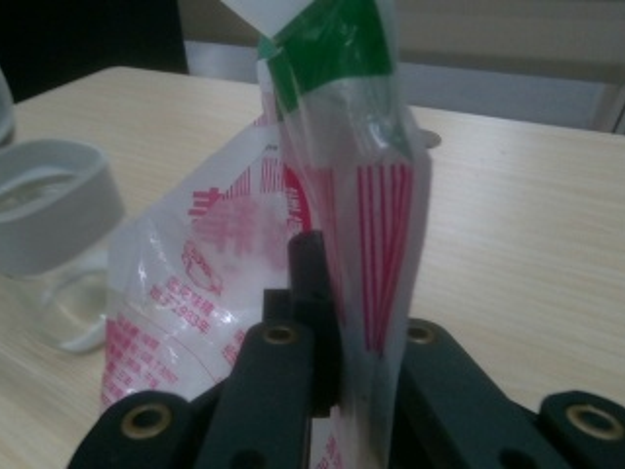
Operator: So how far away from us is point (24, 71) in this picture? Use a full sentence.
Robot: Point (24, 71) lies at roughly 0.982 metres from the camera.
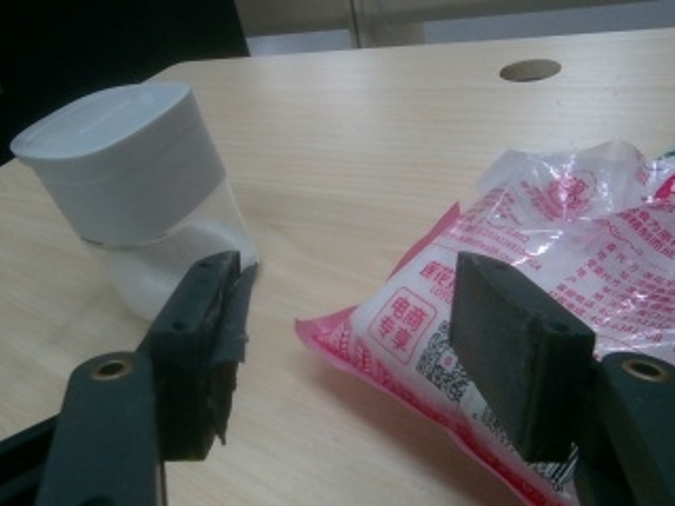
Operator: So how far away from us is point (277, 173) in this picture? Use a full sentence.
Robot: Point (277, 173) lies at roughly 0.373 metres from the camera.
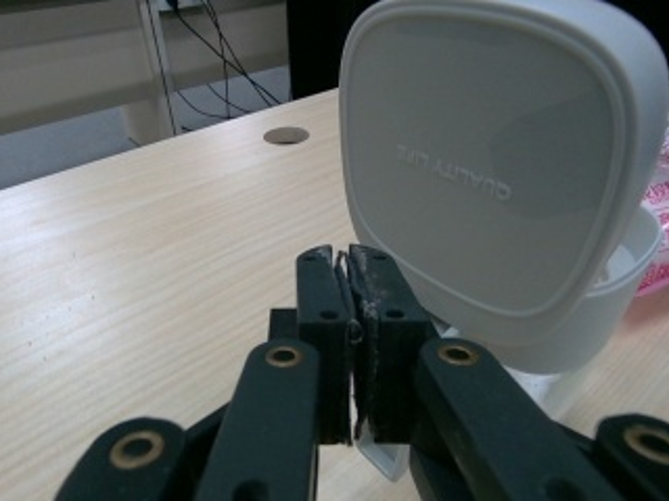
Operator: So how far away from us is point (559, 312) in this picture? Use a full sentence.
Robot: Point (559, 312) lies at roughly 0.107 metres from the camera.
